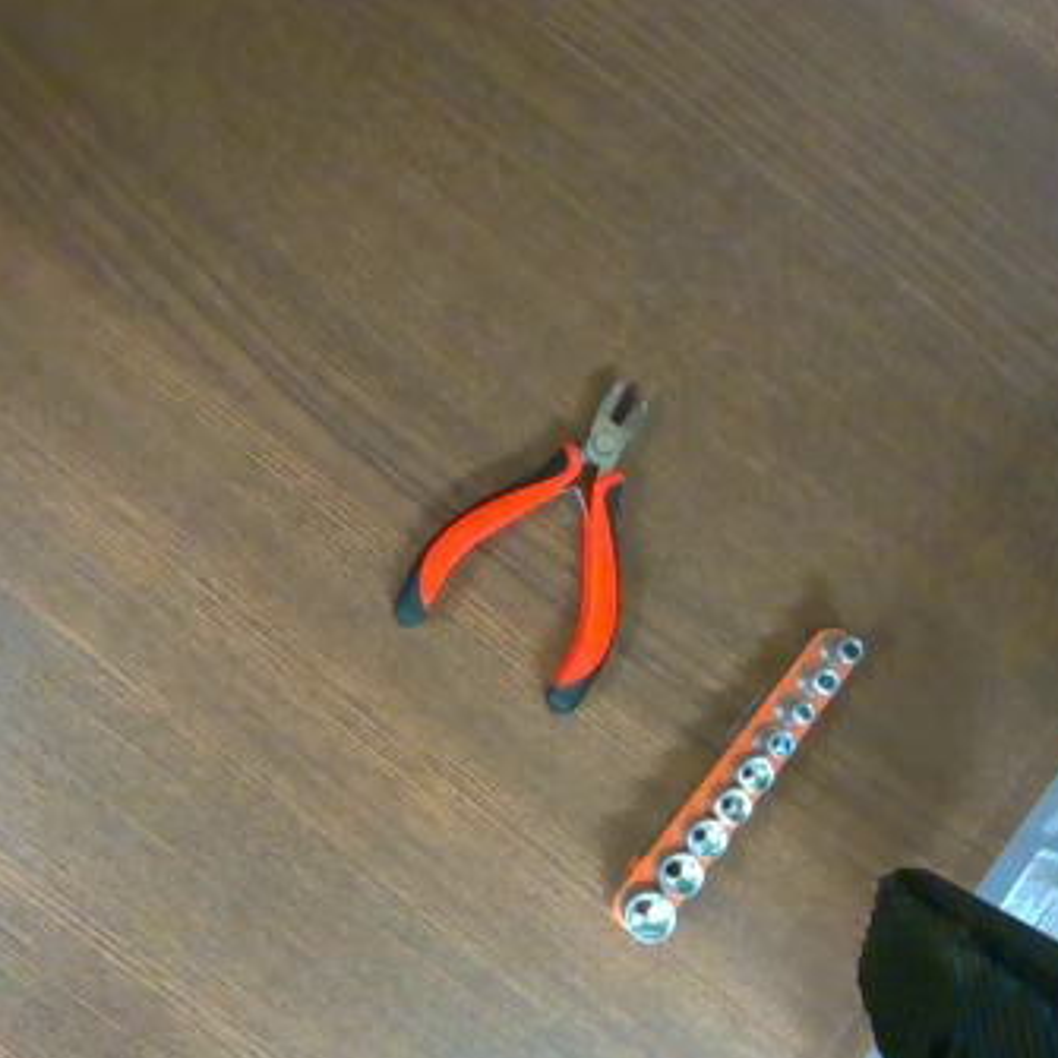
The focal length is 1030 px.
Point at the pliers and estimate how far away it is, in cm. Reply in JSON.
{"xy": [576, 472], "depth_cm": 34.4}
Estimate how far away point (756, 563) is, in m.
0.351
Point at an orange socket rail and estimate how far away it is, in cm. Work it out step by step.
Position in the image: (667, 876)
Endpoints: (630, 930), (838, 632)
Size in the image = √((838 - 630)² + (930 - 632)²) = 363 px
True size ≈ 11.8 cm
Depth = focal length · true size / size in the image = 1030 · 11.8 / 363 = 33.5 cm
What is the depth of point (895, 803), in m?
0.345
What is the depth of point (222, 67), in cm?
36.1
